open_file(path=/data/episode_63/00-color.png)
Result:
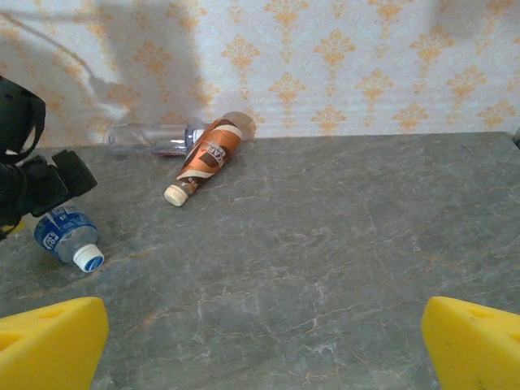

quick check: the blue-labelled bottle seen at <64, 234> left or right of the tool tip left
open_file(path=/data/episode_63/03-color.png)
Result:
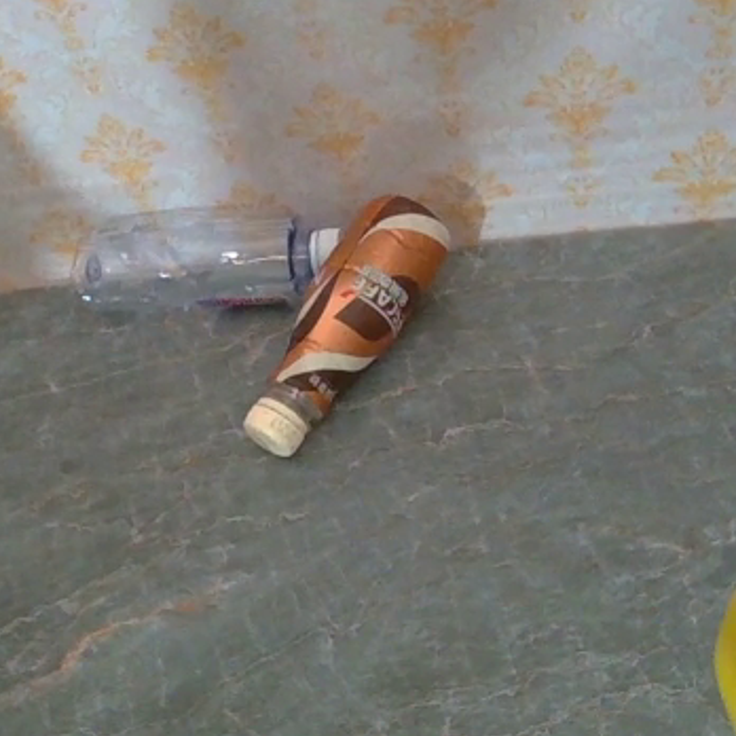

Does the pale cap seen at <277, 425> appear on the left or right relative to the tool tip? left
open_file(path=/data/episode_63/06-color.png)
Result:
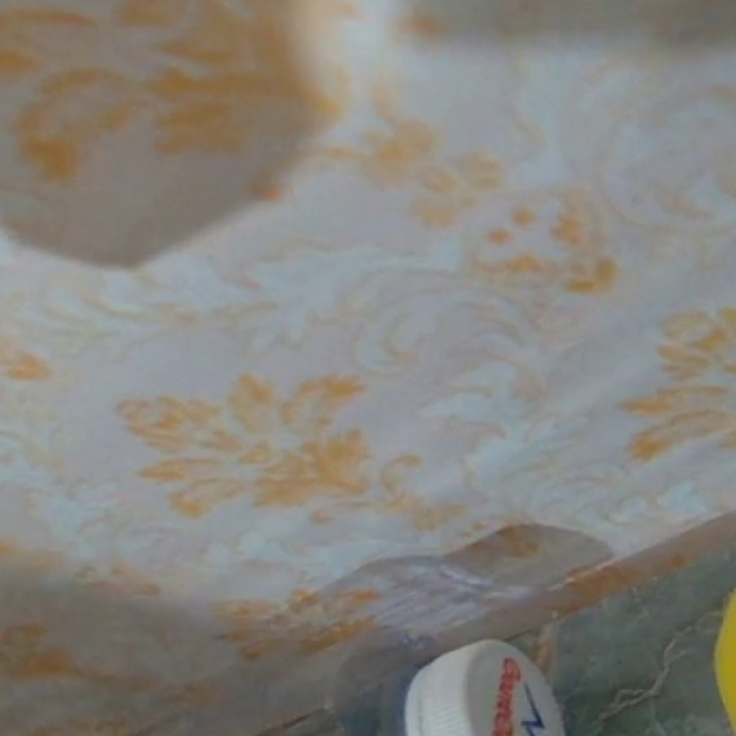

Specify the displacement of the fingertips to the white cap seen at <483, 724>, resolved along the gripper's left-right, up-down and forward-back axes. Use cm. right by 3.5 cm, down by 7.3 cm, forward by 4.3 cm
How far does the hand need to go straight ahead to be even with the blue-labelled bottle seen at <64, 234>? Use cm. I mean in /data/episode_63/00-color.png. 27.2 cm
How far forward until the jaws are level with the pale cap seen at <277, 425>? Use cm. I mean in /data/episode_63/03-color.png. 29.7 cm
